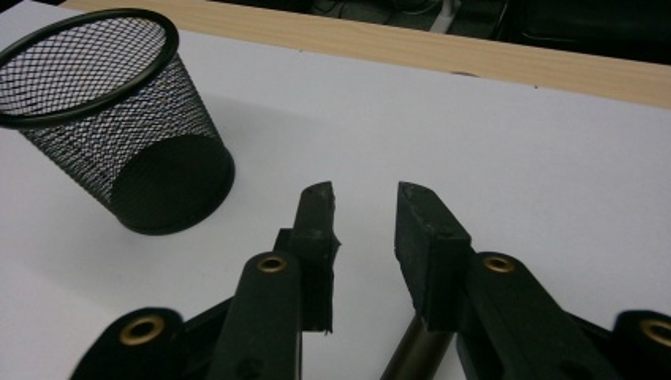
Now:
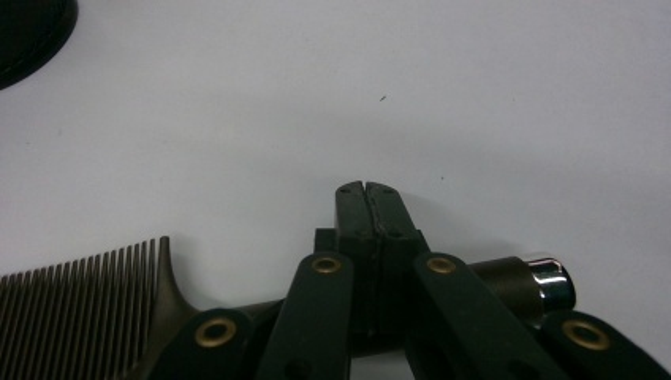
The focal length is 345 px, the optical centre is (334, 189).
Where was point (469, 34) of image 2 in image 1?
[531, 214]
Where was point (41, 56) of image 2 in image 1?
[213, 206]
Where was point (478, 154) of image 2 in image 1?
hidden
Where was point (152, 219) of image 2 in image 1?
hidden
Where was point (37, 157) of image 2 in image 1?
[211, 287]
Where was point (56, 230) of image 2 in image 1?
hidden
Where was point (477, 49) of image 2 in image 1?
[538, 228]
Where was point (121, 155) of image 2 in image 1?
hidden
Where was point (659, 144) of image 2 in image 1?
out of view
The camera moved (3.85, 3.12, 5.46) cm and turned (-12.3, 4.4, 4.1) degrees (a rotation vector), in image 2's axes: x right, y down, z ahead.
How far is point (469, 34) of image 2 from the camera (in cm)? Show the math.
Same point in image 1: (531, 214)
Lens distortion: small
With the camera's turn undone = (531, 214) rotated by (12.3, -4.4, -4.1) degrees = (498, 127)
Shift in y = 127 - 34 = 93 px
Pixels from centre = 127 - 189 = -62 px
Depth = (focal length * move down - pixels from centre * move ahead) / shift = (345 * 3.12 - (-62) * 5.46) / 93 = (1076.4 - (-338.52)) / 93 = 1414.92 / 93 = 15.2 cm
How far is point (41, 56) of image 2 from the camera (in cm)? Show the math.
Same point in image 1: (213, 206)
Lens distortion: small
With the camera's turn undone = (213, 206) rotated by (12.3, -4.4, -4.1) degrees = (180, 141)
Shift in x = 180 - 41 = 139 px
Pixels from centre = 180 - 334 = -154 px
Depth = (focal length * move right - pixels from centre * move ahead) / shift = (345 * 3.85 - (-154) * 5.46) / 139 = (1328.25 - (-840.84)) / 139 = 2169.09 / 139 = 15.6 cm
